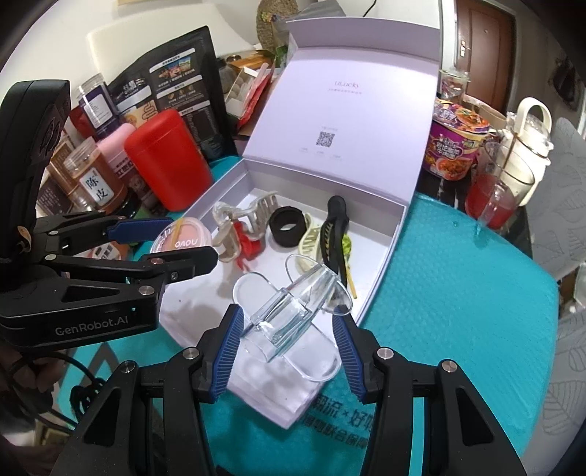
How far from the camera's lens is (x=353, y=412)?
15.7cm

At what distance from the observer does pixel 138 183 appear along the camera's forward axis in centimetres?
32.0

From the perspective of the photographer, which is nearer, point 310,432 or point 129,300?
point 129,300

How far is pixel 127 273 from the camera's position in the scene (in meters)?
0.085

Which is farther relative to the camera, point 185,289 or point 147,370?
point 185,289

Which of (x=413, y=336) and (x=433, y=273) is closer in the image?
(x=413, y=336)

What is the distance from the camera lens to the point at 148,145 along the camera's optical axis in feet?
0.791

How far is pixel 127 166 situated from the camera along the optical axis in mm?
287

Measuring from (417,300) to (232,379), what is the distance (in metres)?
0.198

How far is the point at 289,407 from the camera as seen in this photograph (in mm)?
168

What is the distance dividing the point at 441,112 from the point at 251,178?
322mm

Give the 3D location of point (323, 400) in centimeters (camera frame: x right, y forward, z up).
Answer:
(3.2, 16.9, -13.6)

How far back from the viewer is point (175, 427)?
0.040m

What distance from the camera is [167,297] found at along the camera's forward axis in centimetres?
25.2

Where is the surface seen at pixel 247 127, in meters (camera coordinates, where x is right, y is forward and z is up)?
(-0.066, 0.322, 0.197)

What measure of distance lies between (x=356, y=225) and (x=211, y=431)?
282 millimetres

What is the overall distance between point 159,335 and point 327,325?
0.197m

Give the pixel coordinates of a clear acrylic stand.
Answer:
(289, 311)
